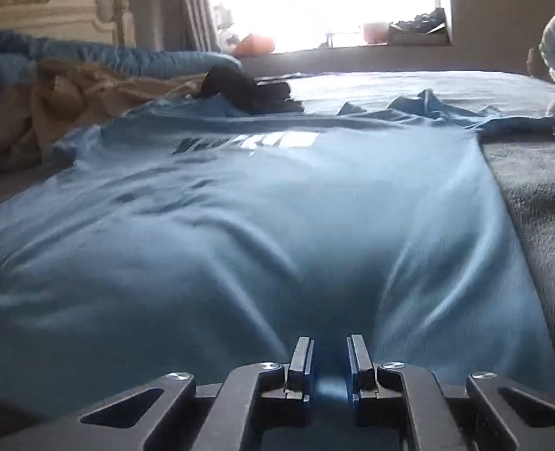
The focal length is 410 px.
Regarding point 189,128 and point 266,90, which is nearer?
point 189,128

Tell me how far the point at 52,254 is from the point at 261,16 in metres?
2.870

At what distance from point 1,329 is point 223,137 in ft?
1.091

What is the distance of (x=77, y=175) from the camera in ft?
1.463

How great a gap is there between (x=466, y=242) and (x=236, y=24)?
289.7cm

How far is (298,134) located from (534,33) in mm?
2074

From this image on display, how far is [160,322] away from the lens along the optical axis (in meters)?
0.174

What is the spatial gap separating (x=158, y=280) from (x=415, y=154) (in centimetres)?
22.0

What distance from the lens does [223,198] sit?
0.928 feet

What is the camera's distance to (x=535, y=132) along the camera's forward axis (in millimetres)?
386

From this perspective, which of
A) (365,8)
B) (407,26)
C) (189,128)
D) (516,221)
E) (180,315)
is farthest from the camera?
(365,8)

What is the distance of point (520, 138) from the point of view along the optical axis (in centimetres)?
36.8

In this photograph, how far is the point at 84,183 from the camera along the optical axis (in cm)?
40.9

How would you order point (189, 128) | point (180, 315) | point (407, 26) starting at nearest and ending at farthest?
point (180, 315) < point (189, 128) < point (407, 26)

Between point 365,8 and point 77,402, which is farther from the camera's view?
point 365,8

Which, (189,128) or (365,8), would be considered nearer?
(189,128)

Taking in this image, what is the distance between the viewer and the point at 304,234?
0.212 m

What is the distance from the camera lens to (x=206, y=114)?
0.570 meters

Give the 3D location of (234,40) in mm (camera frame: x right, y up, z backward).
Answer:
(-308, 1226, -2569)

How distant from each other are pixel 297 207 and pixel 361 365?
149 mm

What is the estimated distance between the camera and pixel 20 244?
0.912 ft

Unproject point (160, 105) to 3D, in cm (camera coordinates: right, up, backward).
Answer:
(-17.9, 18.0, -59.4)

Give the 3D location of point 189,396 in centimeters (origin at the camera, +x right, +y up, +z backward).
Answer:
(-1.9, -3.5, -8.1)
